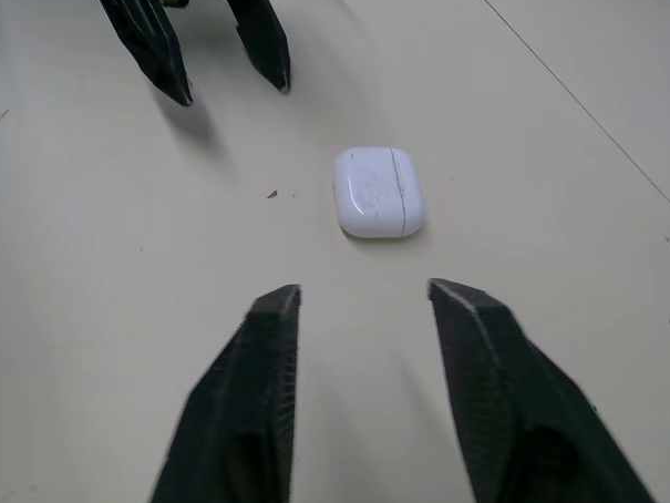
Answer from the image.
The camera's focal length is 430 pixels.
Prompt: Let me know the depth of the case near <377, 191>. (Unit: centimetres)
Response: 20.9 centimetres

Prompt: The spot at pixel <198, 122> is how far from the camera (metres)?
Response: 0.232 metres

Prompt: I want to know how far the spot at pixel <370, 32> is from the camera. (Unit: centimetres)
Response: 30.0 centimetres

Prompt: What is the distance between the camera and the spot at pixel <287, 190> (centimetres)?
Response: 22.1 centimetres

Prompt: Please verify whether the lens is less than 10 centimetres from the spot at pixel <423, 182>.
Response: No

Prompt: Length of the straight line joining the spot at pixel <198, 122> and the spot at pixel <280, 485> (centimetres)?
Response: 20.8 centimetres

